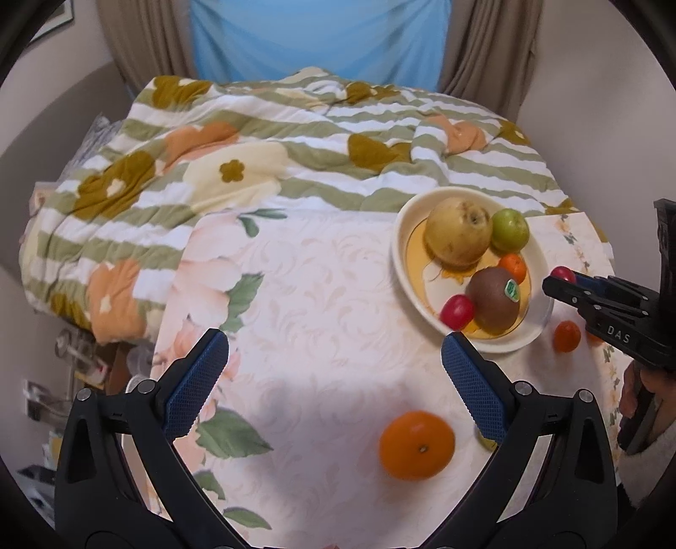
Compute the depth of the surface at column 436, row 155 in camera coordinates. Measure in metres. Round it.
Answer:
The camera is 0.61 metres from the surface at column 436, row 155.
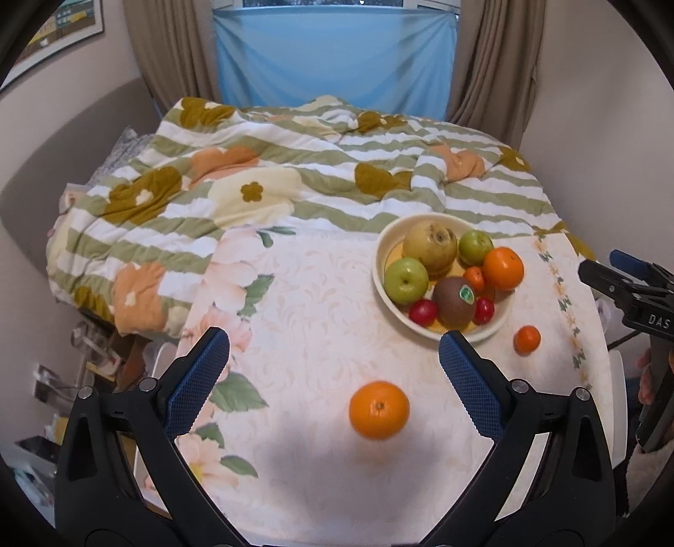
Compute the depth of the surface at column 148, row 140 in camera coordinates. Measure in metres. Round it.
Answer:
The camera is 0.90 metres from the surface at column 148, row 140.
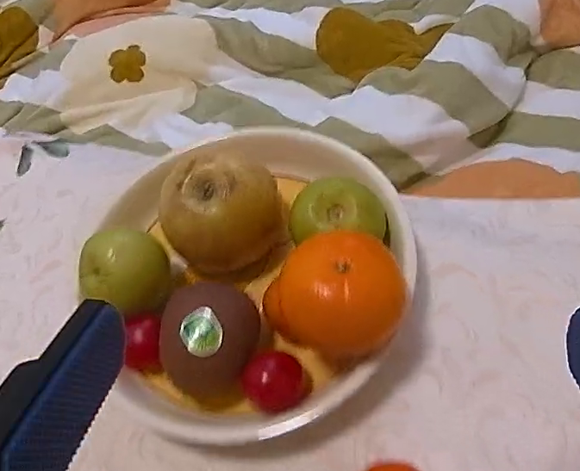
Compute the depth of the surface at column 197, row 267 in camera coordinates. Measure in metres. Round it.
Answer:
The camera is 0.30 metres from the surface at column 197, row 267.
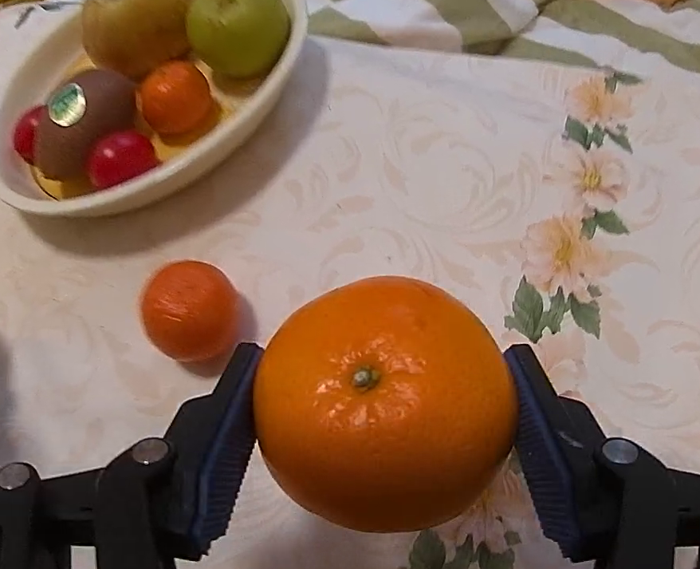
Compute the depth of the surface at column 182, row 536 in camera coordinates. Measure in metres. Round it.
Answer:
The camera is 0.06 metres from the surface at column 182, row 536.
